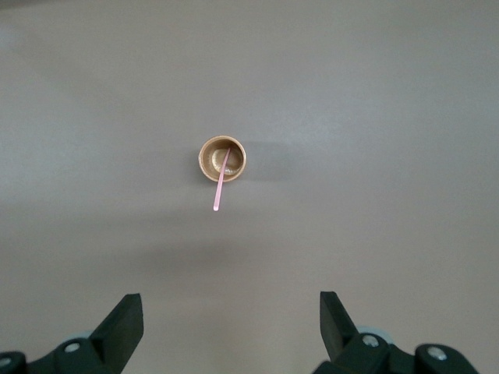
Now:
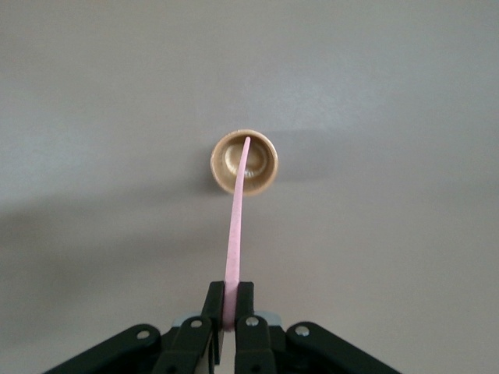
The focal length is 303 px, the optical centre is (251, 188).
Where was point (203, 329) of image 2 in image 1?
on the gripper
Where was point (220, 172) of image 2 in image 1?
[206, 166]
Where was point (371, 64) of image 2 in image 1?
[326, 98]
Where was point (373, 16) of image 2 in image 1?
[329, 64]
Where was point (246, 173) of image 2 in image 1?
[227, 171]
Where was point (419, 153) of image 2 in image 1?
[360, 166]
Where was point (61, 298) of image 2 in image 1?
[74, 259]
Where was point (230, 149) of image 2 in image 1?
[216, 152]
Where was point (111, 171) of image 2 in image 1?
[125, 161]
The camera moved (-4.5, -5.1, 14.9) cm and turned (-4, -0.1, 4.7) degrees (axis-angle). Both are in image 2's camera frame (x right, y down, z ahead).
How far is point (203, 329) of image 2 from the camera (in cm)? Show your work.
Match in image 1: it moves with the camera, so can't triangulate
Depth by eye: about 11.3 cm
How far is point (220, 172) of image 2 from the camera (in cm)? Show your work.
Match in image 1: (206, 166)
Lens distortion: small
Without the rotation = (206, 166) rotated by (4, 0.1, -4.7) degrees = (204, 148)
Parallax in y = 148 - 172 = -24 px
Pixels from centre = 148 - 188 = -40 px
Depth = (focal length * move down - pixels from centre * move ahead) / parallax = (303 * (-5.1) - (-40) * 14.9) / (-24) = (-1545.3 - (-596)) / (-24) = -949.3 / (-24) = 39.6 cm
